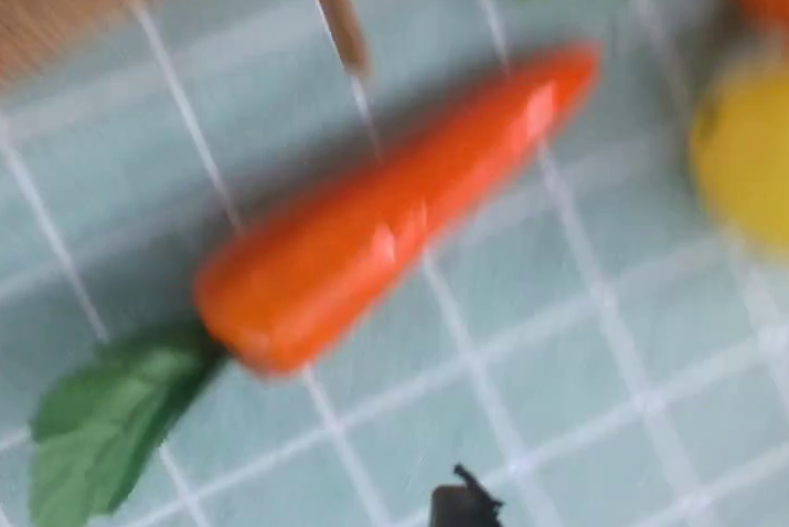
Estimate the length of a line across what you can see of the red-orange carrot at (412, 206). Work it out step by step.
Physical size ≈ 12.9 cm
Edge pixels: (215, 338), (590, 88)
Apparent size = √((590 − 215)² + (338 − 88)²) = 451 px
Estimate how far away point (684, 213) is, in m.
0.312
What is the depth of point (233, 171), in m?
0.284
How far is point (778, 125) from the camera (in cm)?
26.8
